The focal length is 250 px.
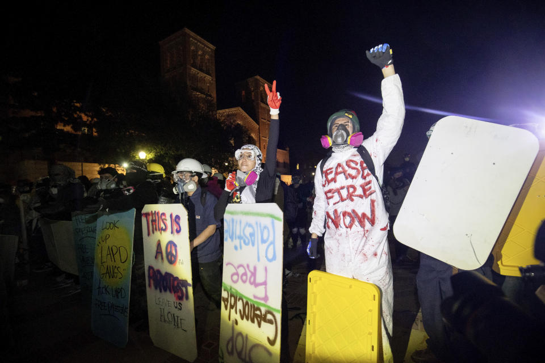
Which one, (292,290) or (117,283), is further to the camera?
(292,290)

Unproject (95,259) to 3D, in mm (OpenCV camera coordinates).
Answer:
(-2251, 991, 3176)

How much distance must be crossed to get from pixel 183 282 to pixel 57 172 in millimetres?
5062

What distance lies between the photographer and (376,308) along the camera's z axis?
1.60 m

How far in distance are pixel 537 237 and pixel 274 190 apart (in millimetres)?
2124

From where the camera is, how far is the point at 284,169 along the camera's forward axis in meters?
72.2

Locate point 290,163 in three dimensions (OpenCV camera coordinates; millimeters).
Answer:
(5705, -5529, 77375)

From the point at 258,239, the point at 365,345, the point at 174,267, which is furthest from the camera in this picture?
the point at 174,267

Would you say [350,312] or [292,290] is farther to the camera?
[292,290]

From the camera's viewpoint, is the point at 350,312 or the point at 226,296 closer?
the point at 350,312

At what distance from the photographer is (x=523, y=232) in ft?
6.65

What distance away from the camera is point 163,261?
8.57 ft

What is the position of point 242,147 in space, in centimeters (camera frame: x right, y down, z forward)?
(-36, -41, 300)

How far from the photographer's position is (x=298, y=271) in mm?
5250

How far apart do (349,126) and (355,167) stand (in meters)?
0.43

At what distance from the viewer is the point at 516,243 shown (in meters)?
2.06

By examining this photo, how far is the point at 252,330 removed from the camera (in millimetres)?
1976

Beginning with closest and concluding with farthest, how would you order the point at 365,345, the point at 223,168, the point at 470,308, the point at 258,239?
the point at 470,308, the point at 365,345, the point at 258,239, the point at 223,168

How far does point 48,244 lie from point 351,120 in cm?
637

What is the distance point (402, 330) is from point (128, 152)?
23276 mm

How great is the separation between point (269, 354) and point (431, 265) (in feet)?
5.57

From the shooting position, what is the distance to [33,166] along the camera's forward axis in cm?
2089

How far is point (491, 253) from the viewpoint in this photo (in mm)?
2250
